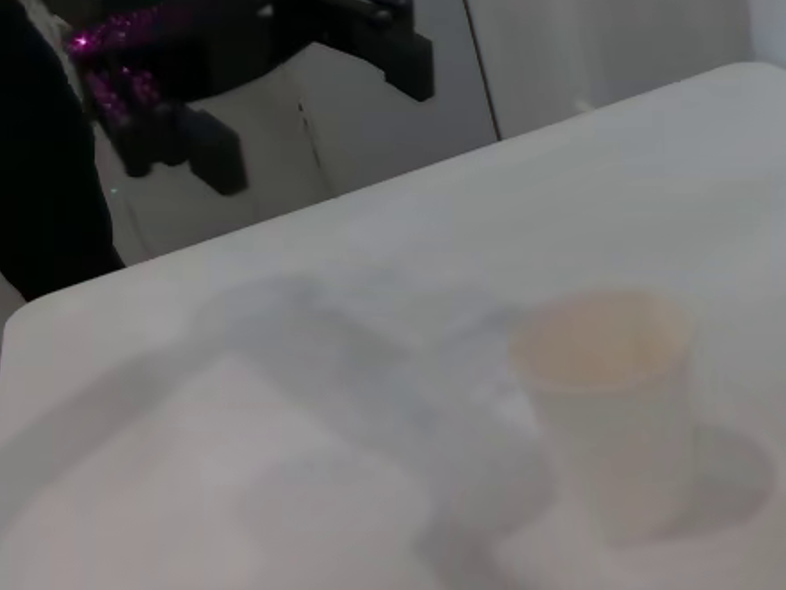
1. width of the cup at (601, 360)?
Roughly 5.9cm
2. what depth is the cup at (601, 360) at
Roughly 45.1cm
